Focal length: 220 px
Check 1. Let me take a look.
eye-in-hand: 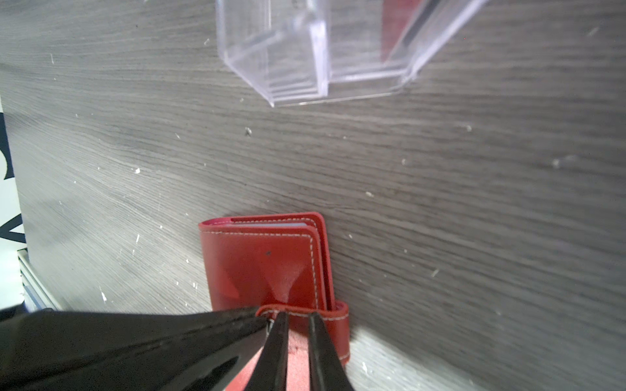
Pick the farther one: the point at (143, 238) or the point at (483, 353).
It's the point at (143, 238).
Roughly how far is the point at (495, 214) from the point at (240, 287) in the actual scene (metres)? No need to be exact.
My estimate is 0.11 m.
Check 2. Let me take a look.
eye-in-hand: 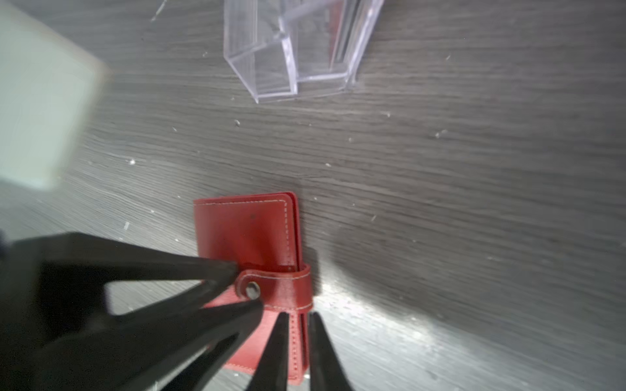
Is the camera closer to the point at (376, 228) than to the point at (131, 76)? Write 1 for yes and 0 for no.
1
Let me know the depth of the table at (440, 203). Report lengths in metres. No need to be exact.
It's 0.10 m away.
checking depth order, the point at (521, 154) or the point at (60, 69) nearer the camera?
It's the point at (521, 154).
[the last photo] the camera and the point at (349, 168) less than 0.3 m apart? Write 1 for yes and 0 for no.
1
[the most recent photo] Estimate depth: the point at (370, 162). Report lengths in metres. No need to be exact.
Close to 0.11 m.
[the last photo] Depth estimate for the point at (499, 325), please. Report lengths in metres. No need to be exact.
Depth: 0.10 m.
